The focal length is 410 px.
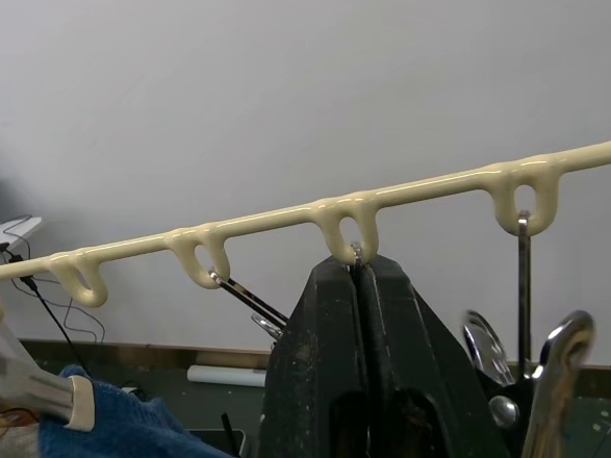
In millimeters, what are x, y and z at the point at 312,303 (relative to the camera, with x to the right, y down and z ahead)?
(1, 14, 75)

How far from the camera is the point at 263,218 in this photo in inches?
4.11

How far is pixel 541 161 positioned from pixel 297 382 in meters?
0.075

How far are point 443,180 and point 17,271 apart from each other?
0.140 metres

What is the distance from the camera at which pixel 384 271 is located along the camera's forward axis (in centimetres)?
8.4

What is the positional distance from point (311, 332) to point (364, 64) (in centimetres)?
72.7

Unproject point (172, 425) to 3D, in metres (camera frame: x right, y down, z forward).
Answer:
(-0.074, 0.109, 0.227)

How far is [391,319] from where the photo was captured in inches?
2.72

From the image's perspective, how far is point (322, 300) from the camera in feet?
0.247

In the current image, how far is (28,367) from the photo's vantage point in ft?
0.569

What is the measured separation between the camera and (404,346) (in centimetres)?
6.4

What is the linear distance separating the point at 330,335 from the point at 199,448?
0.188m

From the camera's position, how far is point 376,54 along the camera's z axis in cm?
70.4

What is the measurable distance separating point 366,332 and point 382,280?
13mm

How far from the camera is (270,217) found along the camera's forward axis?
4.08 inches

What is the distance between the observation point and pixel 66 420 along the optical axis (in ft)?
0.547

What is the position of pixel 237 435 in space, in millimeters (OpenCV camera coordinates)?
(-158, 484, 957)
